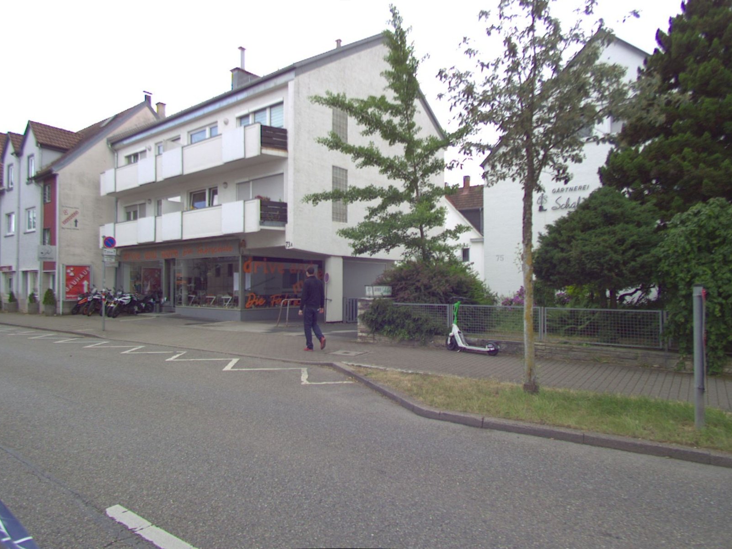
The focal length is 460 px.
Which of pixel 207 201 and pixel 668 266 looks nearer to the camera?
pixel 668 266

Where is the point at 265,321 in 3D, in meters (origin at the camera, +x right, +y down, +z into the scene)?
(-4.22, 1.91, 18.97)

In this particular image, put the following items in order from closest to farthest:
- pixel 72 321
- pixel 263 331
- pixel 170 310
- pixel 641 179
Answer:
pixel 641 179, pixel 263 331, pixel 72 321, pixel 170 310

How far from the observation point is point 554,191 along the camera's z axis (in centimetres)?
1843

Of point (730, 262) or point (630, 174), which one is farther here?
point (630, 174)

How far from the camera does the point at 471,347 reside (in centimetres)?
954

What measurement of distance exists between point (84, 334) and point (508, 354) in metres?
13.6

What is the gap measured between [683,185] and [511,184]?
33.3ft

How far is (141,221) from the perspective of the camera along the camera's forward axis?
20962 mm

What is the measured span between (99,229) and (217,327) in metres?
13.2

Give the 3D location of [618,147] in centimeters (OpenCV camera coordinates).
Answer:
(282, -139, 524)

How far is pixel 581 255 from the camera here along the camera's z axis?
840 centimetres

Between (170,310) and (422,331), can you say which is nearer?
(422,331)

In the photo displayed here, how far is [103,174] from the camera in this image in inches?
925

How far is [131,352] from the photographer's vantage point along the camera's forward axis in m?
10.8

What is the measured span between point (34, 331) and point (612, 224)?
19.8 m

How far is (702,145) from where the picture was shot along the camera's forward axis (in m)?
9.49

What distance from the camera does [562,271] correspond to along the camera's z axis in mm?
9276

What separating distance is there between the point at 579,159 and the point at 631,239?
9.23ft

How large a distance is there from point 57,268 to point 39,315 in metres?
3.10

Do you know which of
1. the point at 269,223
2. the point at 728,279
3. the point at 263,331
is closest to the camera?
the point at 728,279

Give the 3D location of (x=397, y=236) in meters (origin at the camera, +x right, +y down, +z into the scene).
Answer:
(0.96, -1.13, 14.02)

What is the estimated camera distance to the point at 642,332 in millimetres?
12165
